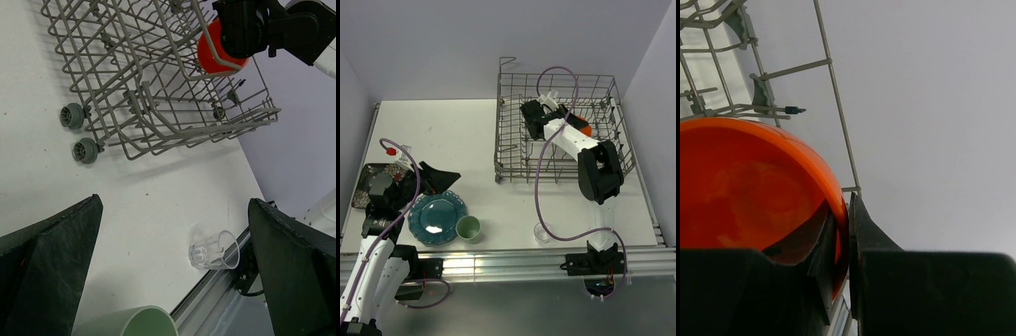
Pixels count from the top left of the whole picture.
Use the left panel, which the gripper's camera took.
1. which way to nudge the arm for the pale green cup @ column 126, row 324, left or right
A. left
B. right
A.
